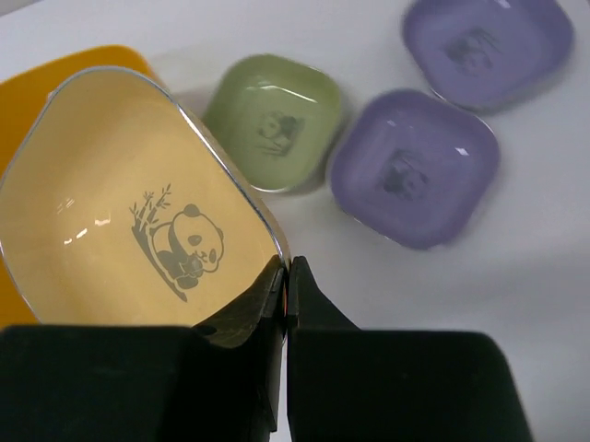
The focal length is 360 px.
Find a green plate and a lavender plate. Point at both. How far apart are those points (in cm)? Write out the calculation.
Green plate: pixel (273, 114), depth ≈ 41.8 cm
Lavender plate: pixel (480, 51), depth ≈ 38.7 cm
Gap in the image plane ≈ 23.5 cm
Depth gap = 41.8 - 38.7 = 3.1 cm
Distance = √(gap in the image plane² + depth gap²) = √(23.5² + 3.1²) = 23.7 cm
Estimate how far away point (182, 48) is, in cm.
45.9
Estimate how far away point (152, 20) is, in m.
0.48
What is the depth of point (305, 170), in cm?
39.8
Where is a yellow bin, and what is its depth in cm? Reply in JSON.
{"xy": [23, 92], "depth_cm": 36.1}
